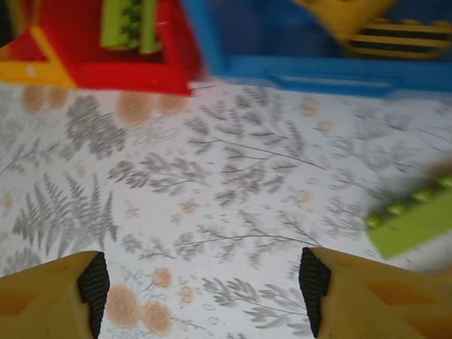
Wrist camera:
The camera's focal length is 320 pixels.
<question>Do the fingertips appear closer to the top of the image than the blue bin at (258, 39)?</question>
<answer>No.</answer>
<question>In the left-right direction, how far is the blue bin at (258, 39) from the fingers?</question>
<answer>Right by 4.6 cm.</answer>
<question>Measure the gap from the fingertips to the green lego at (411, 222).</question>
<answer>15.2 cm.</answer>
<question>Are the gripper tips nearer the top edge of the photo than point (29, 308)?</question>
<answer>Yes.</answer>
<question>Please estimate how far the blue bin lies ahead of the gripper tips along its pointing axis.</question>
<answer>19.1 cm.</answer>
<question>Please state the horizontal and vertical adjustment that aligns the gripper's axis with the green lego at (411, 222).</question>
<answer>Right by 12.2 cm, then down by 4.8 cm.</answer>
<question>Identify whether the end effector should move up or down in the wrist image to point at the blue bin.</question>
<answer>Up.</answer>
